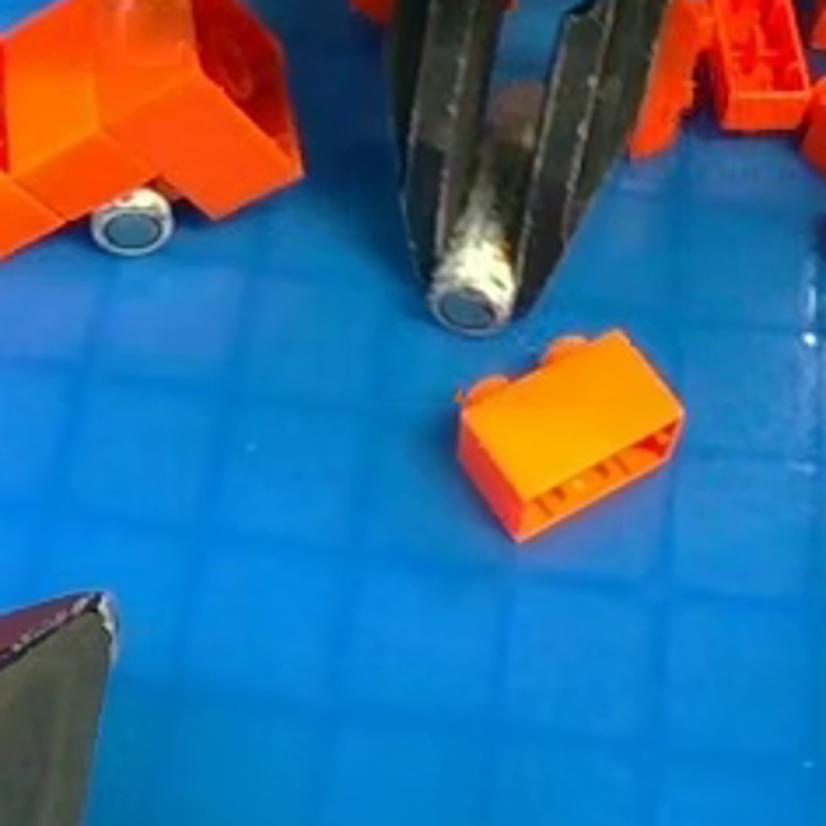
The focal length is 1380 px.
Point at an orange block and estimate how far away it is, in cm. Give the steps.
Location: (582, 428)
Opposite edges: (473, 478), (657, 377)
Span in the image = √((657 − 473)² + (478 − 377)²) = 210 px
True span ≈ 3.2 cm
Distance = focal length × true span ÷ span in the image = 1380 × 3.2 ÷ 210 = 21.0 cm
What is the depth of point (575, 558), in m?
0.212
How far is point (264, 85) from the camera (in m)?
0.221
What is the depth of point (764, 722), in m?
0.203
